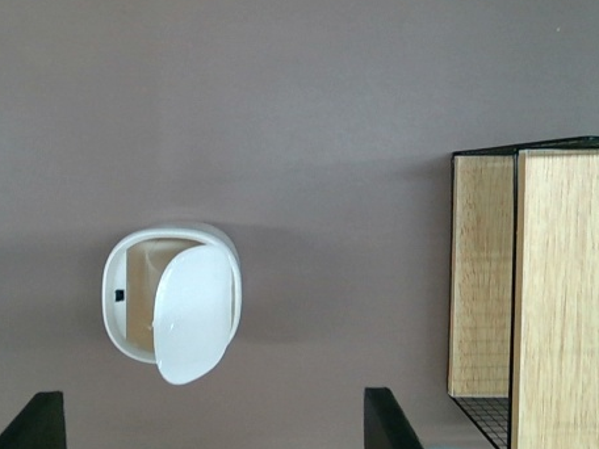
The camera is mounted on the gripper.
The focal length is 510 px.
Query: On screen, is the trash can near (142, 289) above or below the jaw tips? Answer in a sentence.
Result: In the camera image, the trash can near (142, 289) is above the jaw tips.
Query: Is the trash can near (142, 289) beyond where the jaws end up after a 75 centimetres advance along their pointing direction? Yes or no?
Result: No.
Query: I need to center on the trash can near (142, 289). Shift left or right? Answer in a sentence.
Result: Compared with the jaws, the trash can near (142, 289) is off to the left.
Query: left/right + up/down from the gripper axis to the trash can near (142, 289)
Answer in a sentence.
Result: The sideways and vertical offset from the gripper's axis to the trash can near (142, 289) is 9.6 centimetres to the left and 6.3 centimetres down.
